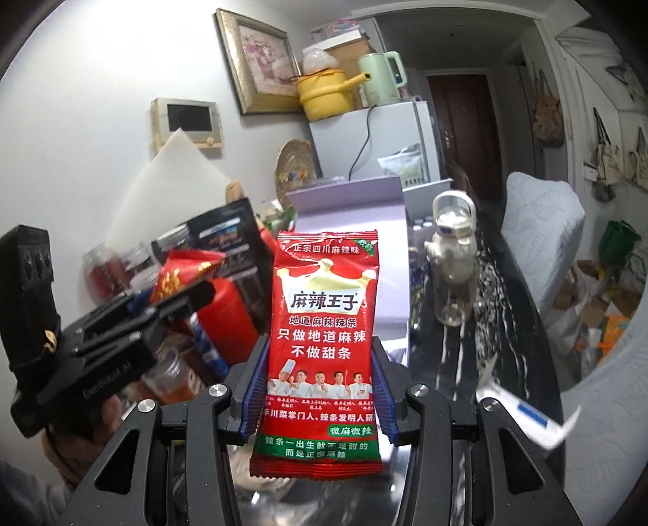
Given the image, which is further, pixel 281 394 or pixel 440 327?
pixel 440 327

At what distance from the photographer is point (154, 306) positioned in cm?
12.7

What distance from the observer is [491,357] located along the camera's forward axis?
0.314 m

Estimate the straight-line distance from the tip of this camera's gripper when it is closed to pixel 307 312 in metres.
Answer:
0.025

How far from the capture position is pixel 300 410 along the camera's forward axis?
0.093 m

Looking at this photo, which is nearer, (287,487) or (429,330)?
(287,487)

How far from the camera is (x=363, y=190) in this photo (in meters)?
0.441

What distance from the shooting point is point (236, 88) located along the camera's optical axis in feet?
2.060

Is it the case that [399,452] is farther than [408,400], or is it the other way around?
[399,452]

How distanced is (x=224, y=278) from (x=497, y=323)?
53.2 centimetres

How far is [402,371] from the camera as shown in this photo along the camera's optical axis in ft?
0.292

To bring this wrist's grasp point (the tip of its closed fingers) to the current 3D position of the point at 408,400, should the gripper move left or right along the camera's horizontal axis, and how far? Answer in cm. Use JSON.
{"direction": "right", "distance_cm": 2.9}

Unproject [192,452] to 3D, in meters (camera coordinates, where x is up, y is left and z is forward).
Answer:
(-0.046, 0.033, 0.046)

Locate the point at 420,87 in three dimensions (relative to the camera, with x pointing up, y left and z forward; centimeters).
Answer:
(270.6, -146.0, 259.4)

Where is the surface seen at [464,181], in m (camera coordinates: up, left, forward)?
(0.382, -0.591, 0.839)

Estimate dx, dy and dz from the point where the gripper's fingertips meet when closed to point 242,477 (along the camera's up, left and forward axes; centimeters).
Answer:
(-21.8, 9.8, 9.7)

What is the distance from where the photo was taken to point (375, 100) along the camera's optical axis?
2.651ft

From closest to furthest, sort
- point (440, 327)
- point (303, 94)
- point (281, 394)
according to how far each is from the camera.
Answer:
point (281, 394)
point (440, 327)
point (303, 94)

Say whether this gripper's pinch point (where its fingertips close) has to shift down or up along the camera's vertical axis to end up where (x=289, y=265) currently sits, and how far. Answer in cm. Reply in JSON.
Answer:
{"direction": "up", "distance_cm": 4.2}

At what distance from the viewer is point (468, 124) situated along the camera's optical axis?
8.493 ft

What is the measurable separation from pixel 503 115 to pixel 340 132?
10.138 feet

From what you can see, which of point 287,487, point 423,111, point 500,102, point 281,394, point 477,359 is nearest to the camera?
point 281,394

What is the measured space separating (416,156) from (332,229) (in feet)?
1.321

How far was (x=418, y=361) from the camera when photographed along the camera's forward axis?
36.0 cm

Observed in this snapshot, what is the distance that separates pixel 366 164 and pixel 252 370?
1026mm

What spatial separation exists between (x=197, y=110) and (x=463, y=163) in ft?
11.894

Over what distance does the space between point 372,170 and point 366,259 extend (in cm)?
95.7
